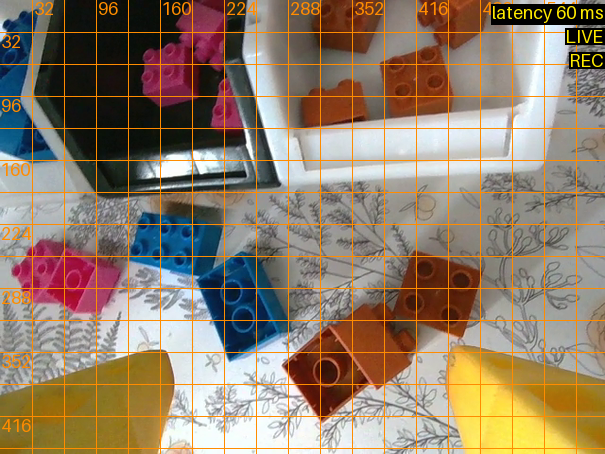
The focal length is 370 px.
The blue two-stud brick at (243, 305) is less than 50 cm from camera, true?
Yes.
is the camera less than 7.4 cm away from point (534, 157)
No.
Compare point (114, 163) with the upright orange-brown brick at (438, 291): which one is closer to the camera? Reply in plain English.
Of point (114, 163) and the upright orange-brown brick at (438, 291), the shallower in depth is the upright orange-brown brick at (438, 291).
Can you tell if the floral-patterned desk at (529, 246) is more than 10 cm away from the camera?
Yes.
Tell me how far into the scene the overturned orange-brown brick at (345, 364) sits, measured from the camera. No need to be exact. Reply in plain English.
From the lens, the overturned orange-brown brick at (345, 364) is about 17 cm away.
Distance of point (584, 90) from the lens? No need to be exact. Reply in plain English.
The scene depth at point (584, 90) is 18 cm.
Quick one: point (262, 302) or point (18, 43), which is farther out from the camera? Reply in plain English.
Of point (18, 43) and point (262, 302), the more distant from the viewpoint is point (18, 43).
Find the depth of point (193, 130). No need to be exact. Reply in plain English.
Relative to the camera, point (193, 130) sits at a depth of 25 cm.
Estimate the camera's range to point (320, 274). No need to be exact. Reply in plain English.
The estimated depth of point (320, 274) from the camera is 20 cm.
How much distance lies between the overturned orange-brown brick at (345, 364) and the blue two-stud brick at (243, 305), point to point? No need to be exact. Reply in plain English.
Measured point to point, the overturned orange-brown brick at (345, 364) and the blue two-stud brick at (243, 305) are 6 cm apart.
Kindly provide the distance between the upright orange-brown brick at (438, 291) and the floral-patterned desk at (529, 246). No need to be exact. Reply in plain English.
Between the upright orange-brown brick at (438, 291) and the floral-patterned desk at (529, 246), the distance is 5 cm.
